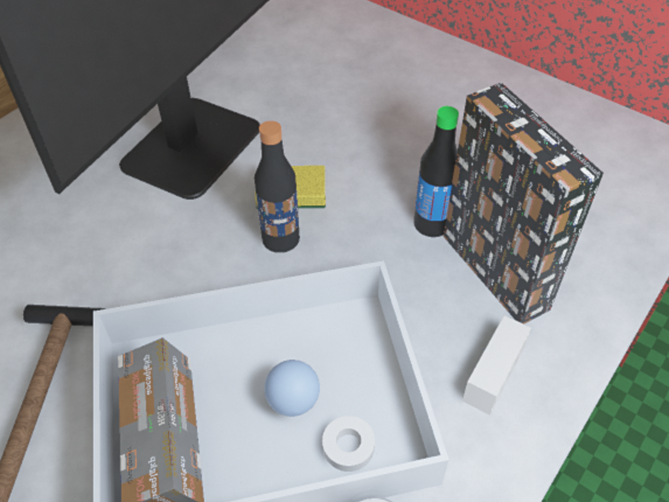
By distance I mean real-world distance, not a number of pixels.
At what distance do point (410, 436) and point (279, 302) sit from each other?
10.29 inches

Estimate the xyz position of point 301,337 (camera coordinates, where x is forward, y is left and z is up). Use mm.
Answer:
(1035, 46, -123)

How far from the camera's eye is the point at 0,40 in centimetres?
83.1

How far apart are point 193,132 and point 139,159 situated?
10.4 centimetres

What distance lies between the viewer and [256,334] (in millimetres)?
1039

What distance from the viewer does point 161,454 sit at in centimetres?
84.0

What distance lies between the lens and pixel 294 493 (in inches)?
32.36

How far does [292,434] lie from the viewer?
0.94 metres

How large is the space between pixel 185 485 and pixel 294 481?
0.14 meters

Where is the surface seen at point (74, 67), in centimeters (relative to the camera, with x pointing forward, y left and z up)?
(94.9, 33.9, 24.0)

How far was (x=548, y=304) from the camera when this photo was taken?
104.1 cm

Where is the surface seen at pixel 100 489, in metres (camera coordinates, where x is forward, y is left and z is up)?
(0.832, 0.263, -0.269)

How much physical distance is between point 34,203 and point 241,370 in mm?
483

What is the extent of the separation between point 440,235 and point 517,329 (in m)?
0.23

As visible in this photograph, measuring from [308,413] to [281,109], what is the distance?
0.62 meters

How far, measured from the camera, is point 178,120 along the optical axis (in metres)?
1.23

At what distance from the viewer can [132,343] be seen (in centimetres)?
103.1

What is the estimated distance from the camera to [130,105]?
1.08 metres
